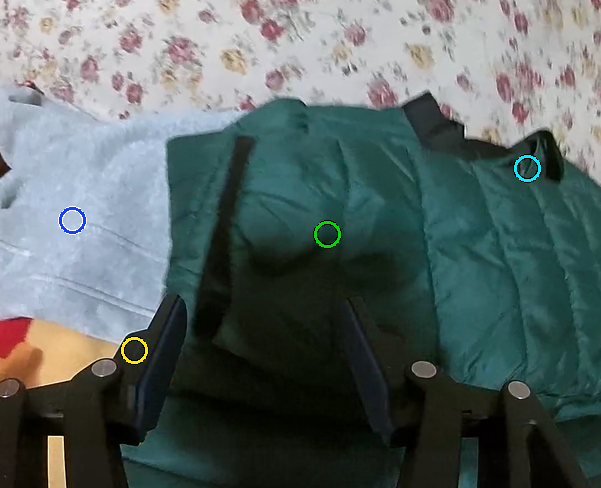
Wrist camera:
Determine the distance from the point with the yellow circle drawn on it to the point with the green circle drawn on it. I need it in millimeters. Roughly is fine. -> I'd say 100 mm.
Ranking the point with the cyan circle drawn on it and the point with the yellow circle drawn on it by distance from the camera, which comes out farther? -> That's the point with the cyan circle drawn on it.
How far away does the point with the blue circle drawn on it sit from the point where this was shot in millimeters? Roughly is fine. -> Approximately 203 mm.
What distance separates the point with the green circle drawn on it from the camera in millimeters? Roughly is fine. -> Roughly 157 mm.
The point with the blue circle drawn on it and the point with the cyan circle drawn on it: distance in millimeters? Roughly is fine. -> Best guess: 374 mm.
